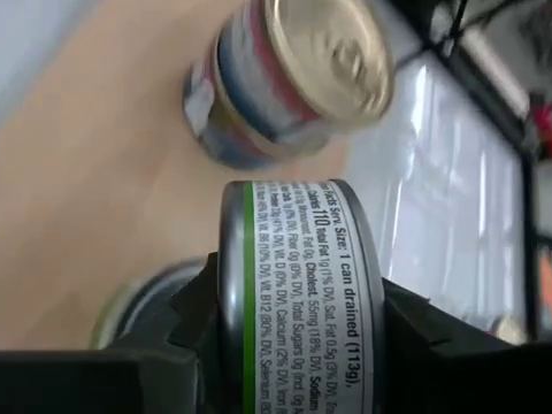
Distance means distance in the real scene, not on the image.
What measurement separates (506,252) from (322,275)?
0.610 m

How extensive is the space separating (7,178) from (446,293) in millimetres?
455

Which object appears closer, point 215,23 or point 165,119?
point 165,119

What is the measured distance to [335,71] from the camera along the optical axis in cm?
16.7

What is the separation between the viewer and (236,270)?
7.7cm

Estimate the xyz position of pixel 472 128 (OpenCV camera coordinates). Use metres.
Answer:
(0.293, -0.118, 0.580)

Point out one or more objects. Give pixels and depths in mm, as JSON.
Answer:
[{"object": "silver-lidded seafood tin", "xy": [301, 301], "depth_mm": 74}]

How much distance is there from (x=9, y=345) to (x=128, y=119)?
118 millimetres

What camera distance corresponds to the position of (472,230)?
20.76 inches

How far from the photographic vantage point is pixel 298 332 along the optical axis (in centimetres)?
7.2

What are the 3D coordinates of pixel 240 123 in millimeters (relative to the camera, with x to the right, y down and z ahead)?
(-18, -41, 185)

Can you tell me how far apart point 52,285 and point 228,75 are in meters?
0.123

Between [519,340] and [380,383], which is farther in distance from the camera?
[519,340]

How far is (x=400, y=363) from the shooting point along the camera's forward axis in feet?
0.234

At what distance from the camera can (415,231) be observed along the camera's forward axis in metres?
0.441

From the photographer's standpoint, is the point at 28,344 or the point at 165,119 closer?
the point at 28,344

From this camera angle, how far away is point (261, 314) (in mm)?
73

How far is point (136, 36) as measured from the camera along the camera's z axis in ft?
0.677
